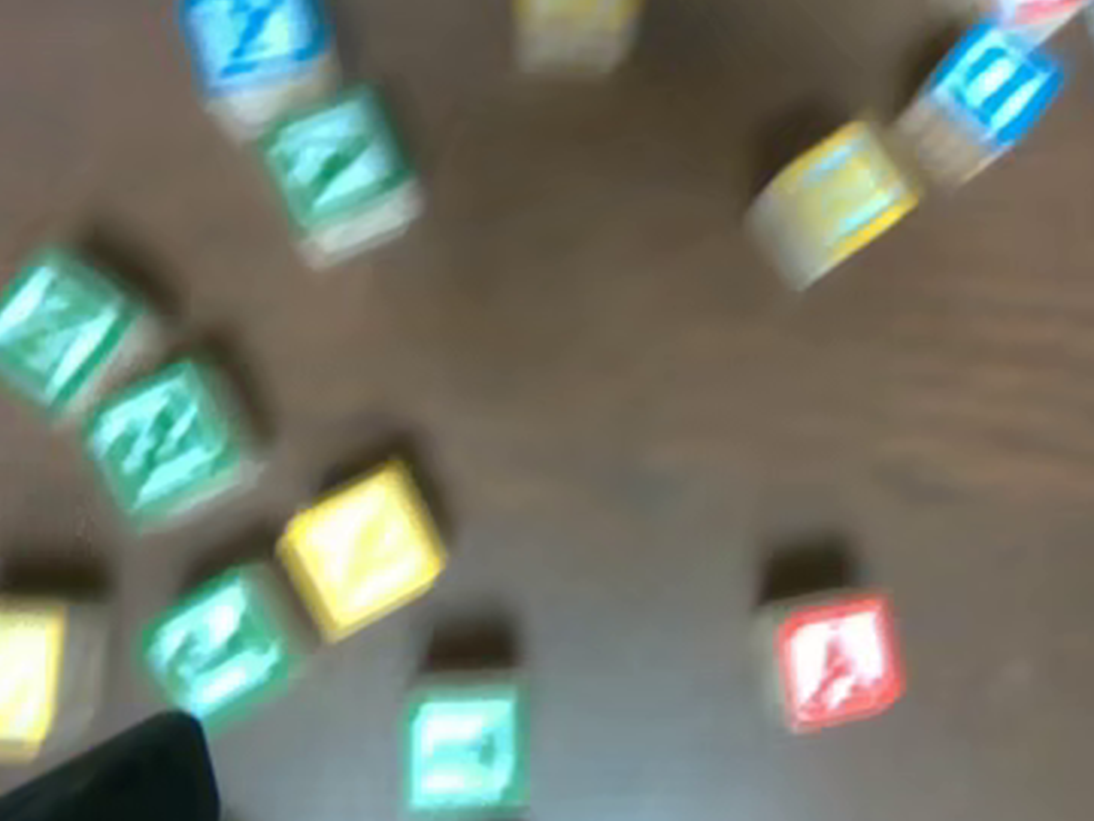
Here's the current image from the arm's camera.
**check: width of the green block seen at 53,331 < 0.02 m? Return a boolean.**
False

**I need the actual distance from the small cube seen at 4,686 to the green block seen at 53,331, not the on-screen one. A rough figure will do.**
0.09 m.

